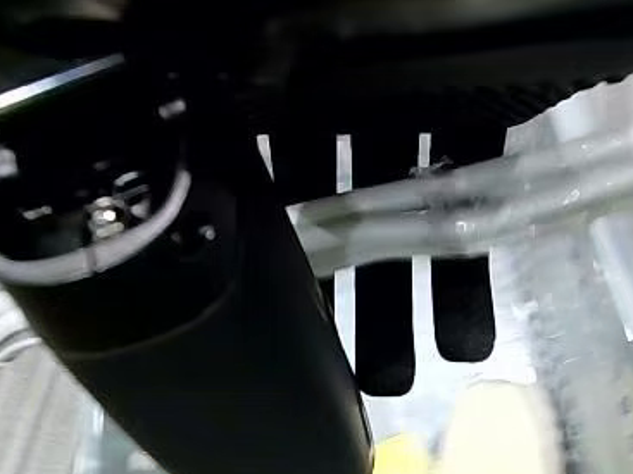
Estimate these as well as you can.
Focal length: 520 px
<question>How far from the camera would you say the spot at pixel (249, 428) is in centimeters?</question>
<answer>6.7</answer>
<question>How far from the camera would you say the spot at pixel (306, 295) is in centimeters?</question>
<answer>6.6</answer>
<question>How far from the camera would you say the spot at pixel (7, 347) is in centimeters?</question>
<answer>16.2</answer>
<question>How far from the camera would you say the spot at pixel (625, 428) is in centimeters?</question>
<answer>20.1</answer>
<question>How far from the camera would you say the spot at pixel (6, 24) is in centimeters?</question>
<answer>5.4</answer>
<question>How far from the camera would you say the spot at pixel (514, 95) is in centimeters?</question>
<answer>6.8</answer>
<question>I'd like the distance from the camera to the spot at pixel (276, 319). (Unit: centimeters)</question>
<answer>6.2</answer>
